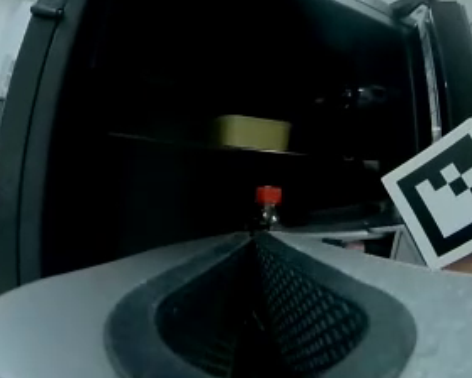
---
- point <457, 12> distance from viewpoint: 17.1 cm
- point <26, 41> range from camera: 11.5 cm
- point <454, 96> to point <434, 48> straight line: 6.1 cm
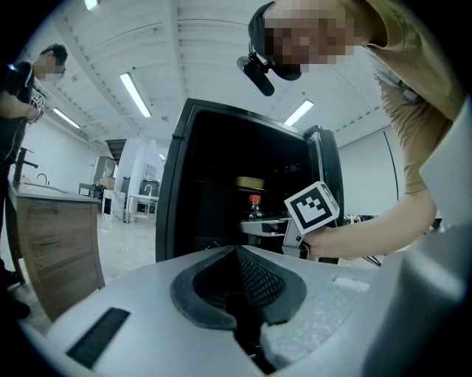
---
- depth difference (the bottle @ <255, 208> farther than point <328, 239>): 12.1 cm
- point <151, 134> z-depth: 286.7 cm
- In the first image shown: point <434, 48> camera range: 20.2 cm
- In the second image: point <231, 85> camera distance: 157.2 cm
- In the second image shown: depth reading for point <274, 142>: 29.0 cm
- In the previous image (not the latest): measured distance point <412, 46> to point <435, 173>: 19.8 cm
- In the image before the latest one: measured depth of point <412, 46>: 21.8 cm
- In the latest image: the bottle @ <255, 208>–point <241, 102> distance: 249.2 cm
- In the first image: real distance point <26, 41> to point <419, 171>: 25.4 cm
